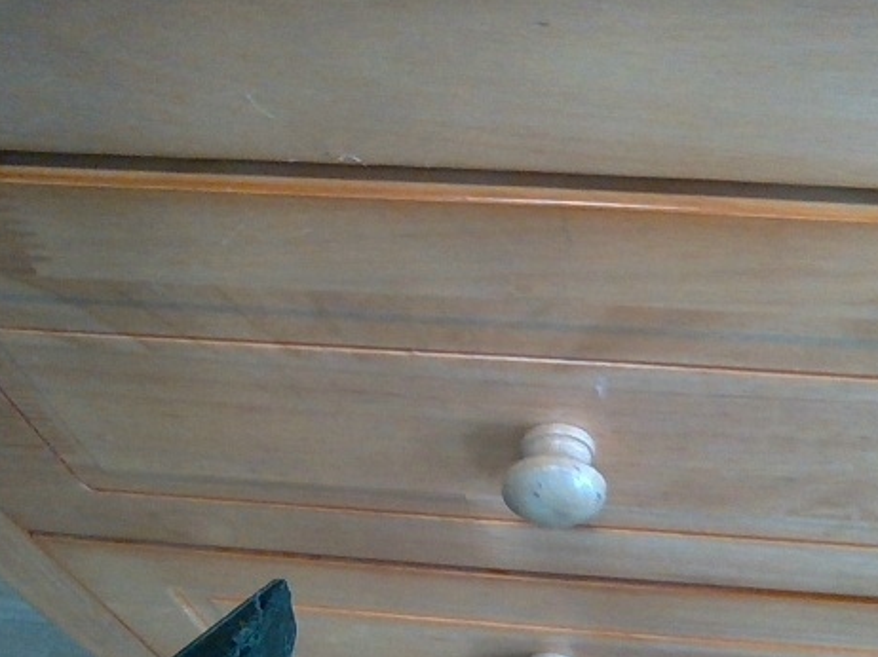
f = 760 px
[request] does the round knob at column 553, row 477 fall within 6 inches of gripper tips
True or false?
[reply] true
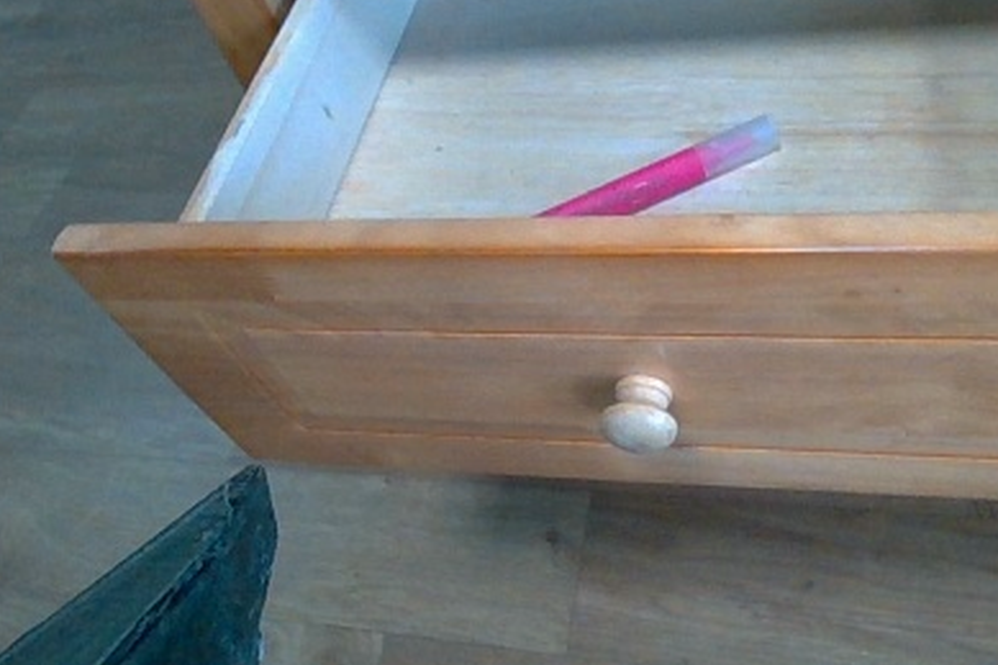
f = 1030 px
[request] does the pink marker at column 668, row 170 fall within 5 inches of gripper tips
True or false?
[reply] false
